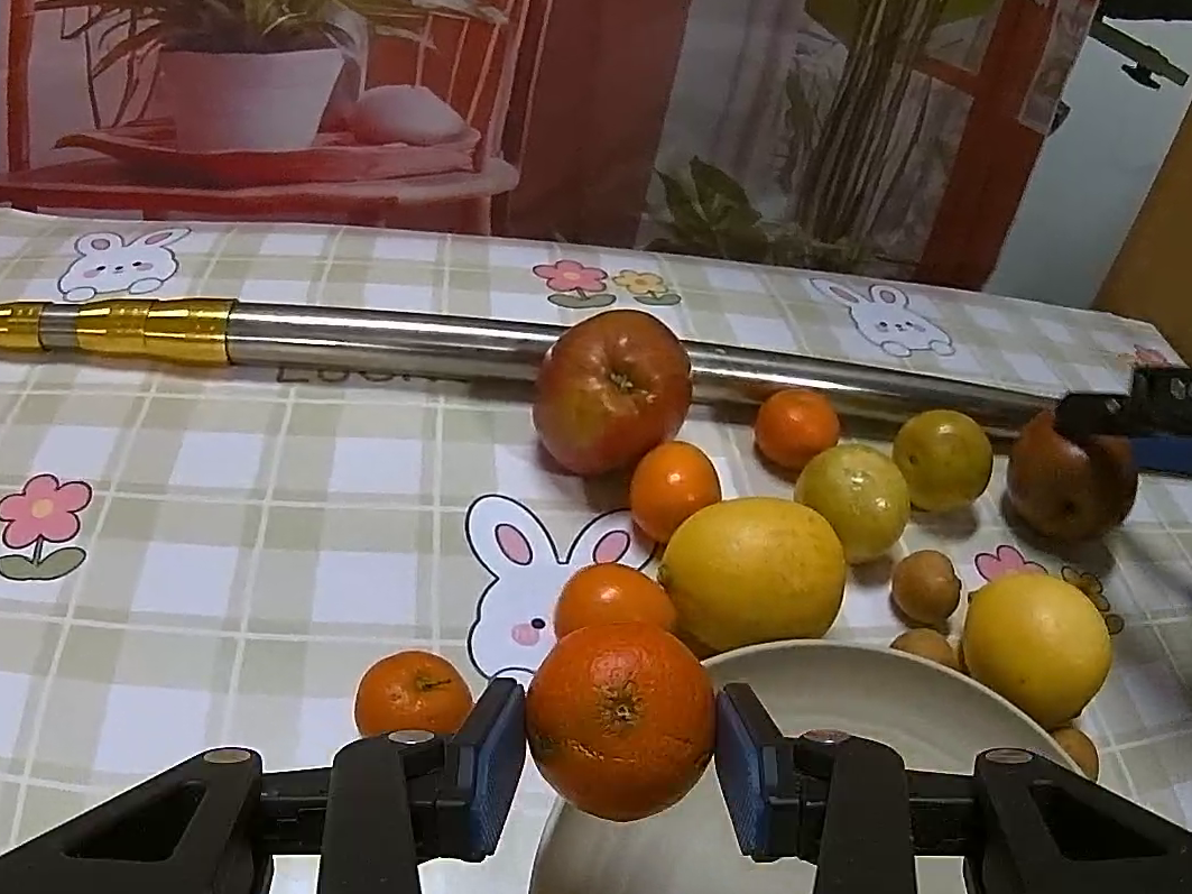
The arm nudges the lone tangerine at (413, 694) directly toward the red apple. In which image direction does the lone tangerine at (413, 694) move, right or left?
right
Suppose the red apple slid a tiny bit right within the picture. Would its on-screen distance from the lone tangerine at (413, 694) grow?
yes
If the photo were rotated 90 degrees clockwise, which would be further left: the red apple or the lone tangerine at (413, 694)?
the lone tangerine
